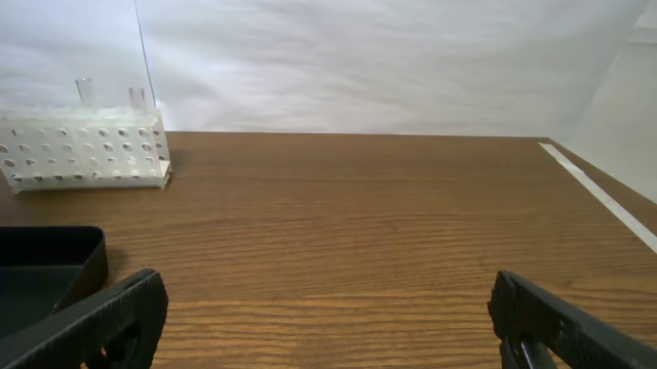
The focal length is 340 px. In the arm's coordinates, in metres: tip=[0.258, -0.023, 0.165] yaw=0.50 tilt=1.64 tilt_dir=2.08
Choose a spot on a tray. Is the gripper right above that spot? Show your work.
Tray: at (53, 256)
Where the gripper would land: below the picture
Offset right in the picture ≈ -0.258 m
Offset up in the picture ≈ 0.148 m
Picture right, in the arm's axes = (cos(yaw), sin(yaw)) = (cos(0.50), sin(0.50)) = (0.878, 0.479)
Picture up, in the arm's axes = (-sin(yaw), cos(yaw)) = (-0.479, 0.878)
Move = offset right × picture right + offset up × picture up = -0.258 × (0.878, 0.479) + 0.148 × (-0.479, 0.878) = (-0.297, 0.006) m
Target = tip + move = (0.258, -0.023) + (-0.297, 0.006) = (-0.039, -0.017) m
Length of the move = √((-0.297)² + 0.006²) = 0.297 m
Lined up (within 0.02 m)? 0.297 ≥ 0.02, so no
